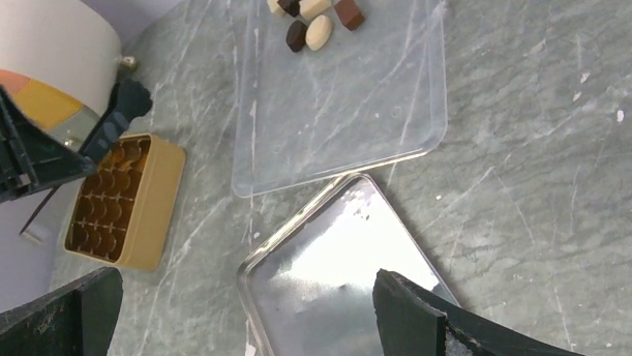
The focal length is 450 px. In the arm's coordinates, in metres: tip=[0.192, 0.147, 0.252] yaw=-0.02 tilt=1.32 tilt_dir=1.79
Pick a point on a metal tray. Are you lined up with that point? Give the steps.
Metal tray: pixel (305, 277)
Spot straight below the gripper: (489, 339)
Gap right in the picture ≈ -0.158 m
Gap up in the picture ≈ 0.070 m
Picture right, in the arm's axes = (cos(yaw), sin(yaw)) = (cos(-0.02), sin(-0.02)) = (1.000, -0.020)
Picture up, in the arm's axes = (-sin(yaw), cos(yaw)) = (0.020, 1.000)
Move = gap right × picture right + gap up × picture up = -0.158 × (1.000, -0.020) + 0.070 × (0.020, 1.000) = (-0.157, 0.073) m
New position = tip + move = (0.192, 0.147) + (-0.157, 0.073) = (0.035, 0.220) m
Length of the move = √((-0.157)² + 0.073²) = 0.173 m
Lined up (within 0.02 m)? 0.173 ≥ 0.02, so no
